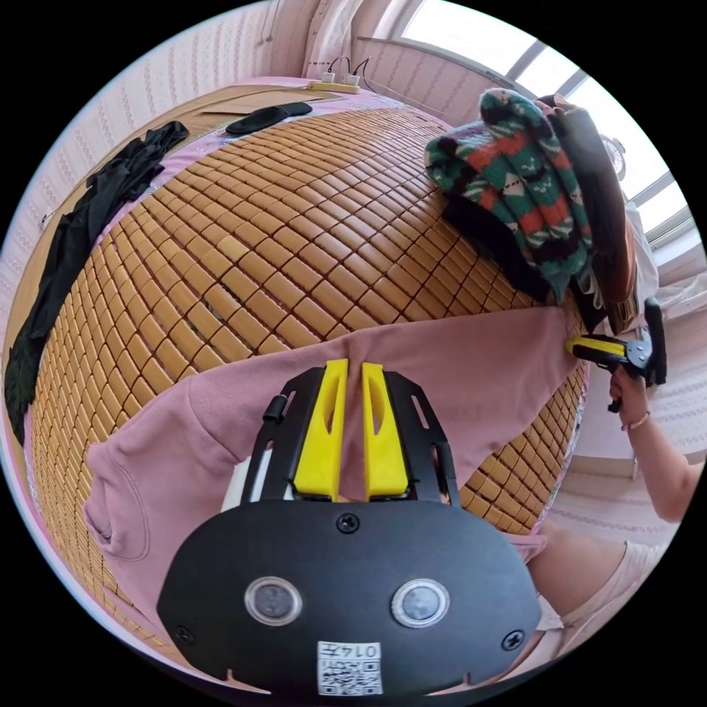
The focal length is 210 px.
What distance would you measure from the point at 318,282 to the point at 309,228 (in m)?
0.074

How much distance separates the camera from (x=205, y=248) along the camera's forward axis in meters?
0.172

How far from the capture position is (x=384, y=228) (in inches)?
8.77

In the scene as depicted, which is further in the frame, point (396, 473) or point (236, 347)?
point (236, 347)

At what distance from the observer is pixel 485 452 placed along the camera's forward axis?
0.189m

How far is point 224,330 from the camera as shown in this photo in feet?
0.535

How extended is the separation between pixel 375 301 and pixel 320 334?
0.064 meters

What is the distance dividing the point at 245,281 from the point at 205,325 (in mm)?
57

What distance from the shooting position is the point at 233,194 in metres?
0.192

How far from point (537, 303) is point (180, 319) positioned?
48.3 cm

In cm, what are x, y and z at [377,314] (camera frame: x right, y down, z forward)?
(2.0, -4.6, 19.7)

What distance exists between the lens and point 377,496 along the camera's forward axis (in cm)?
6.0

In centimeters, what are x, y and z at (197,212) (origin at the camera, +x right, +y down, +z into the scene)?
(-20.7, -19.2, 17.7)

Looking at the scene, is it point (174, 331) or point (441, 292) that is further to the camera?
point (441, 292)

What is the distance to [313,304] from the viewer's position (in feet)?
0.610

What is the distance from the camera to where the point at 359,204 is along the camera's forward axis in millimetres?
224

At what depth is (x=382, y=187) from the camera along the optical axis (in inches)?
9.48

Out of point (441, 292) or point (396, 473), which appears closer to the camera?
point (396, 473)

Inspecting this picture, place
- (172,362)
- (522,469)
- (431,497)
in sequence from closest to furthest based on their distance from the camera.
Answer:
(431,497) < (172,362) < (522,469)

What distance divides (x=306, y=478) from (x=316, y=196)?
29.5 centimetres

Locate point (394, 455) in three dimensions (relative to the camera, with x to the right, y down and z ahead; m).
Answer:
(0.014, 0.034, 0.071)

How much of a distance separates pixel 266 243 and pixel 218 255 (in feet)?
0.179

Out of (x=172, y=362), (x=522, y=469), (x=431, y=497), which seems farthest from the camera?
(x=522, y=469)
